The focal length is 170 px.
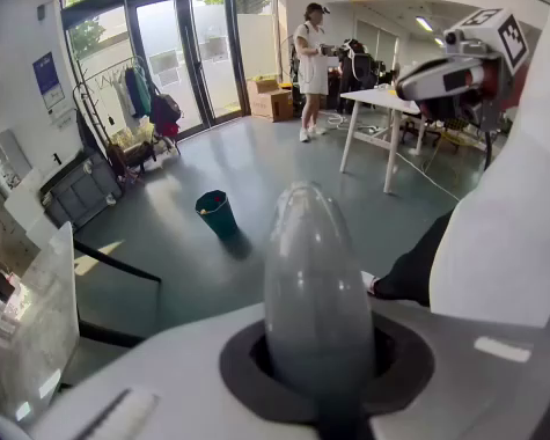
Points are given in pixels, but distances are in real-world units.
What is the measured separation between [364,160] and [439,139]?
1.522 metres

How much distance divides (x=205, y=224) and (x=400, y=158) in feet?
6.882

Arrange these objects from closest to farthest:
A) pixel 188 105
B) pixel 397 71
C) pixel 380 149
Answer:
pixel 380 149 → pixel 188 105 → pixel 397 71

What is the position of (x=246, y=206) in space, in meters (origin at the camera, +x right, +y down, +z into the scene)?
(-0.238, -0.108, 1.454)

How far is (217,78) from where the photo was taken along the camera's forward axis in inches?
98.89

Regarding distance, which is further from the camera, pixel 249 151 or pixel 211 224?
pixel 249 151

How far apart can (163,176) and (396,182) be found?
265.9 cm

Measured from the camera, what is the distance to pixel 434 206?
1079mm

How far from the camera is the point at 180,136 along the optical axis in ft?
9.161

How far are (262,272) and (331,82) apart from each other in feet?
11.861

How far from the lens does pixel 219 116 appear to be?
9.685 feet

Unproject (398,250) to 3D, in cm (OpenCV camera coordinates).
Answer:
(78.2, 21.1, 93.7)

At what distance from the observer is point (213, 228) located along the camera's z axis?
1.207 metres

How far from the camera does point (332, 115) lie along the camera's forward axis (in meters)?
2.791

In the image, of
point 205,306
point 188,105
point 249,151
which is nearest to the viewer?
point 205,306

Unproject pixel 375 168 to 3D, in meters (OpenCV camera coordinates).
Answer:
(0.997, -0.522, 1.518)

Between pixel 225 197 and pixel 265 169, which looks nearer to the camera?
pixel 225 197

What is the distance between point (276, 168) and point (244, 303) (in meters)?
1.290

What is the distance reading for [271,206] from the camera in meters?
1.395

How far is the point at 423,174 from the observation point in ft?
4.424

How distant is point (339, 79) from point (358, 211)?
3011 millimetres

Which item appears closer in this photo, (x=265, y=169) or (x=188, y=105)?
(x=265, y=169)

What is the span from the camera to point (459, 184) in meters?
1.163
